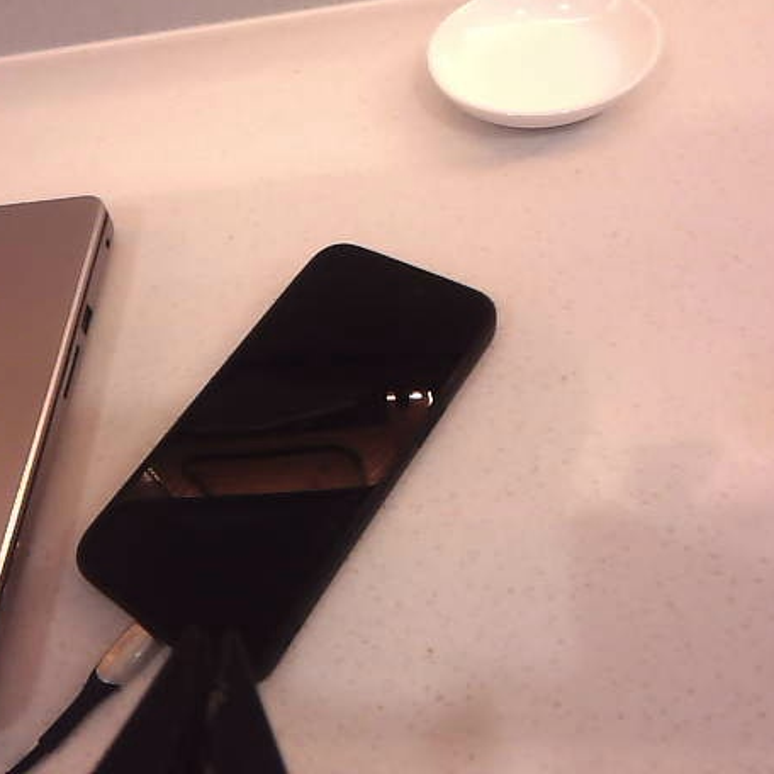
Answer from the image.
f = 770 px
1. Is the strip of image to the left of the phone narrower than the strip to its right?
yes
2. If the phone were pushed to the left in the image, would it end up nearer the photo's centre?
no
